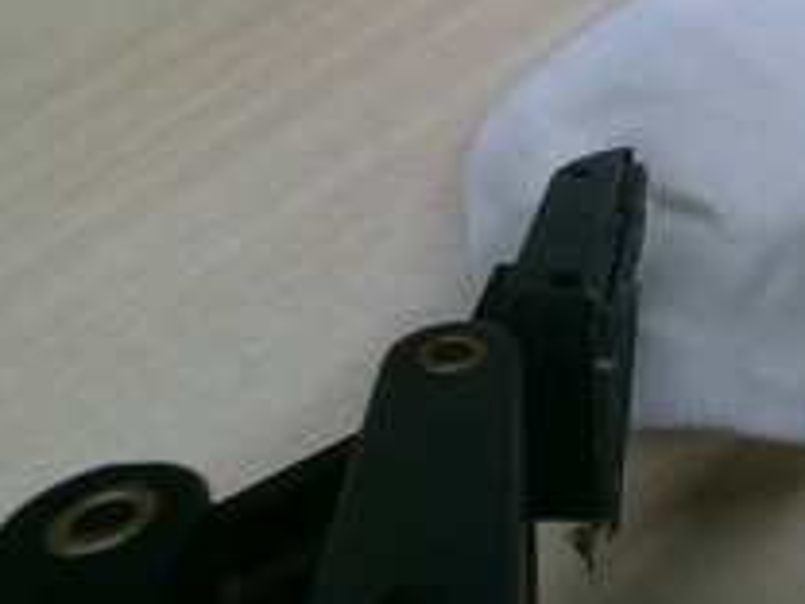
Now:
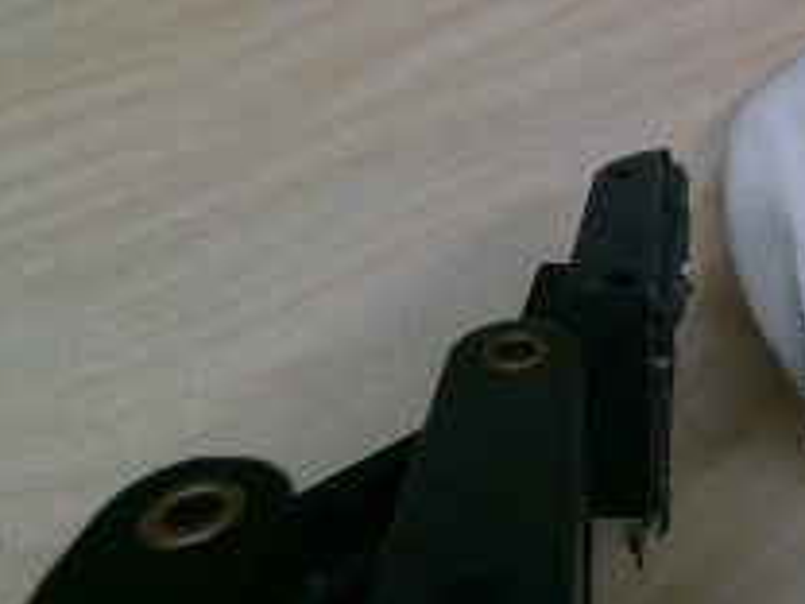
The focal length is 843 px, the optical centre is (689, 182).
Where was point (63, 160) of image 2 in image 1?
out of view
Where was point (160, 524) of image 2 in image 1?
on the gripper
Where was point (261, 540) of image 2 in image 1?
on the gripper
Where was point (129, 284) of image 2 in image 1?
out of view
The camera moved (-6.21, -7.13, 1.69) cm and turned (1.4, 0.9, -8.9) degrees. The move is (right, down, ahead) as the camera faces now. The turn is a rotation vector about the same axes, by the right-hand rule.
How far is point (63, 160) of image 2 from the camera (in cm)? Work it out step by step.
Same point in image 1: out of view, so can't triangulate
Estimated depth ~ 11.5 cm
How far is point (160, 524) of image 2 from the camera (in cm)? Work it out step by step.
Same point in image 1: it moves with the camera, so can't triangulate
Estimated depth ~ 5.6 cm
